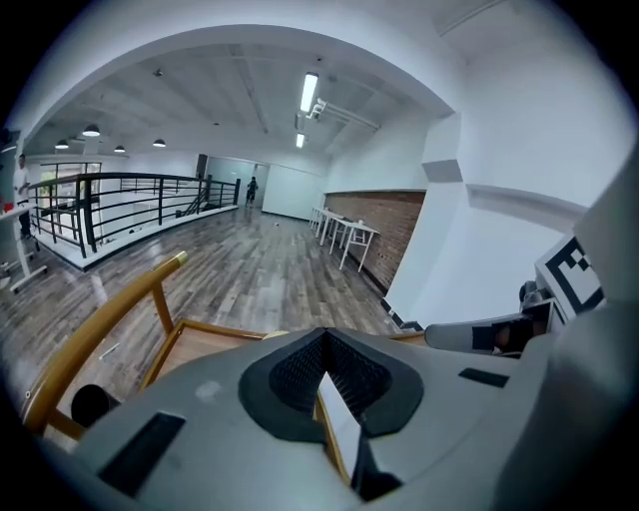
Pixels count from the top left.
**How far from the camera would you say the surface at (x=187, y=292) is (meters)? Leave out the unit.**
1.05

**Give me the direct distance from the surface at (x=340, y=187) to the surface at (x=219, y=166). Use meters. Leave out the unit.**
4.39

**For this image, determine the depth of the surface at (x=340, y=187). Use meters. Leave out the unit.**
4.02

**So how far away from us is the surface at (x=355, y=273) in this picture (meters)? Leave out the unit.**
2.41

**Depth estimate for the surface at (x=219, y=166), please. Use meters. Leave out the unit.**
4.31

